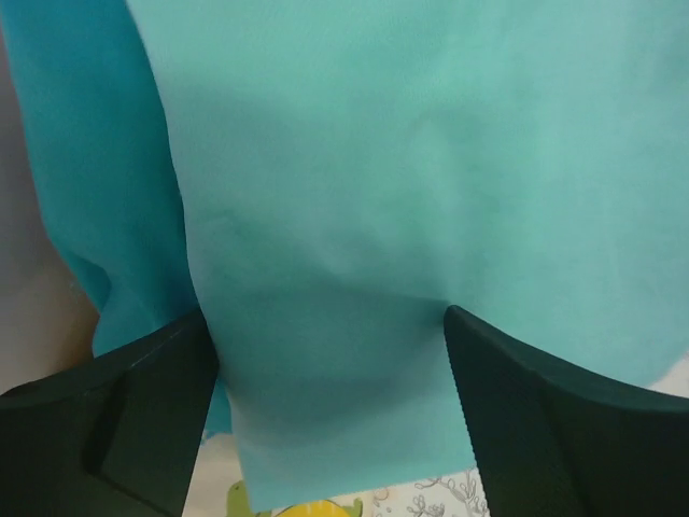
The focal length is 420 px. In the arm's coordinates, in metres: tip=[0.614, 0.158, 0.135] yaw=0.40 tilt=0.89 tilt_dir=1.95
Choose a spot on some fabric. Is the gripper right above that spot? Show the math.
Fabric: pixel (89, 102)
Going straight down, the gripper lands at: (332, 313)
Error right in the image ≈ -0.068 m
Error up in the image ≈ 0.062 m
Image right, in the arm's axes = (cos(yaw), sin(yaw)) = (cos(0.40), sin(0.40)) = (0.921, 0.389)
Image up, in the arm's axes = (-sin(yaw), cos(yaw)) = (-0.389, 0.921)
Move = error right × image right + error up × image up = -0.068 × (0.921, 0.389) + 0.062 × (-0.389, 0.921) = (-0.087, 0.031) m
Goal = tip + move = (0.614, 0.158) + (-0.087, 0.031) = (0.527, 0.189) m
Distance to move = √((-0.087)² + 0.031²) = 0.092 m
Lined up (within 0.02 m)? 0.092 ≥ 0.02, so no
